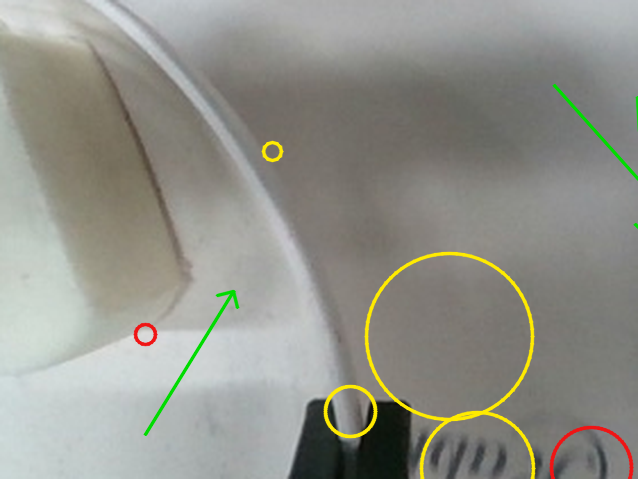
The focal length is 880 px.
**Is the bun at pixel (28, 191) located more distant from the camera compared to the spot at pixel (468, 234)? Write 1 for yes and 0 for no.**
0

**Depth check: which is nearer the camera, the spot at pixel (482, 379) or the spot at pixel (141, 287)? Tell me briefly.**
The spot at pixel (141, 287), it seems.

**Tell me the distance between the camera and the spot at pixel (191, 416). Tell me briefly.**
About 20.3 cm.

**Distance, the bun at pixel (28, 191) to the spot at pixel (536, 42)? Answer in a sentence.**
My estimate is 11.5 cm.

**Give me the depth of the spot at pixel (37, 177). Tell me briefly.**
17.8 cm.

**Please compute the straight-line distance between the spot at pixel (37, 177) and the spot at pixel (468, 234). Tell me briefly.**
10.0 cm or so.

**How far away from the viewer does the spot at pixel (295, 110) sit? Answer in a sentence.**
It's 23.8 cm away.

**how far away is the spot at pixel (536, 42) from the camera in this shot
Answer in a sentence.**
It's roughly 19.8 cm from the lens.

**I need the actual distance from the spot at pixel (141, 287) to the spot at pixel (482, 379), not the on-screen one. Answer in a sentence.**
It's about 8.9 cm.

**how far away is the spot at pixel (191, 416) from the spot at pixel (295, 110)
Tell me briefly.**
~8.4 cm

